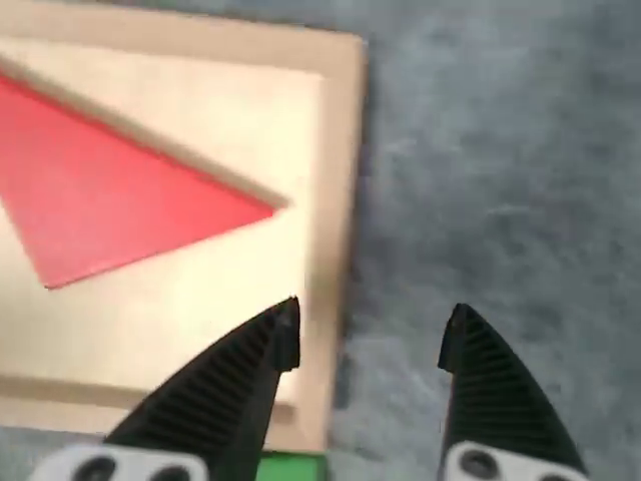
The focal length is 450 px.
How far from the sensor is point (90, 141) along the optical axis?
131 mm

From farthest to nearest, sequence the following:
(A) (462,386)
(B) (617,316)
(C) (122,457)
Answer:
(B) (617,316) → (A) (462,386) → (C) (122,457)

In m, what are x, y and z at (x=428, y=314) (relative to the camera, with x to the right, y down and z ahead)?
(0.037, 0.026, 0.150)

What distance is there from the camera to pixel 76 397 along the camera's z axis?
0.524 feet

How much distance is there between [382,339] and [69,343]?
105mm

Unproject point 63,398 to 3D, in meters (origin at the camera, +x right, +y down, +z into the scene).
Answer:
(-0.088, 0.057, 0.160)

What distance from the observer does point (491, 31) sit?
0.414 ft

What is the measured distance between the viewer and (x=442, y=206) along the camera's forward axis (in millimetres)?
140

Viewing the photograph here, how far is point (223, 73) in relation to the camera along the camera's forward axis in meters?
0.129

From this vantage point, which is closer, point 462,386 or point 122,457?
point 122,457

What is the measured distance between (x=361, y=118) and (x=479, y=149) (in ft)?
0.119

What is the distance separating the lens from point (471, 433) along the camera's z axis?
0.262 ft

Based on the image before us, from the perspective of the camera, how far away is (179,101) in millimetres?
132

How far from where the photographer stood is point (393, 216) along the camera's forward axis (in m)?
0.141

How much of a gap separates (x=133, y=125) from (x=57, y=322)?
7.1 centimetres

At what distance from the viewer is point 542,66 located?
0.422 feet

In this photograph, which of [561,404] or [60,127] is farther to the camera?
[561,404]

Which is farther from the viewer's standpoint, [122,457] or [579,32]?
[579,32]

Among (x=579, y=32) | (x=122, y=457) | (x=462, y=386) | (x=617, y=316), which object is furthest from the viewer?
(x=617, y=316)

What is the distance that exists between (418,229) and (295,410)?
0.251 feet

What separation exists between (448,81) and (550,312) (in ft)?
0.267

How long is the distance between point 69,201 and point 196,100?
48 millimetres

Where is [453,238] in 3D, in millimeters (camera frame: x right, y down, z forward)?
(43, 1, 143)
